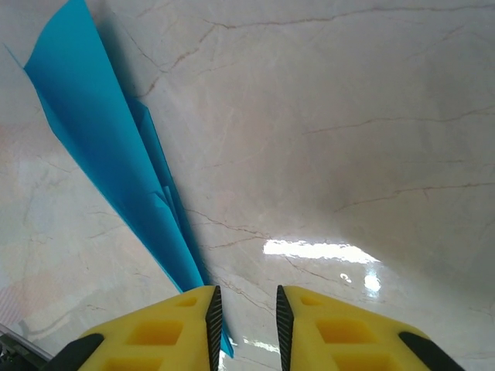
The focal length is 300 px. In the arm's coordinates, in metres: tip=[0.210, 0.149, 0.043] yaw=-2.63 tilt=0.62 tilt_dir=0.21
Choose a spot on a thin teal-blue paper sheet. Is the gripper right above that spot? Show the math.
Thin teal-blue paper sheet: pixel (105, 129)
Going straight down, the gripper lands at: (299, 253)
Gap right in the picture ≈ -0.109 m
Gap up in the picture ≈ 0.045 m
Picture right, in the arm's axes = (cos(yaw), sin(yaw)) = (cos(-2.63), sin(-2.63)) = (-0.872, -0.490)
Picture up, in the arm's axes = (-sin(yaw), cos(yaw)) = (0.490, -0.872)
Move = gap right * picture right + gap up * picture up = -0.109 * (-0.872, -0.490) + 0.045 * (0.490, -0.872) = (0.117, 0.014) m
Goal = tip + move = (0.210, 0.149) + (0.117, 0.014) = (0.327, 0.163) m
Distance to move = sqrt(0.117^2 + 0.014^2) = 0.118 m
Lined up (within 0.02 m)? 0.118 >= 0.02, so no
